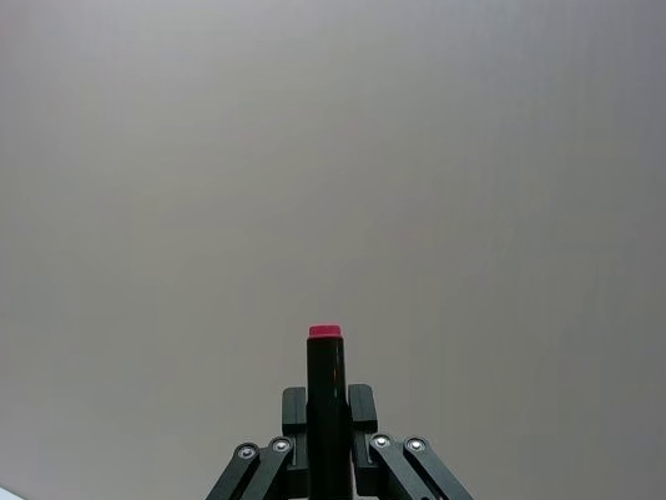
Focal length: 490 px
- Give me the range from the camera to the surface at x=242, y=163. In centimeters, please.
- Its depth is about 44.6 centimeters.
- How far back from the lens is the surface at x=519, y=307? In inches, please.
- That's 13.2 inches.
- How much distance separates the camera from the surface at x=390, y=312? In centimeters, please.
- Depth: 37.5 centimeters.
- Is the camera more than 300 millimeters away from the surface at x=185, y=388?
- yep
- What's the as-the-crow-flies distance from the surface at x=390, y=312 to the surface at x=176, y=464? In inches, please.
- ~10.1 inches
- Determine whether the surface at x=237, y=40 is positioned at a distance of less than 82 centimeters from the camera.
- yep
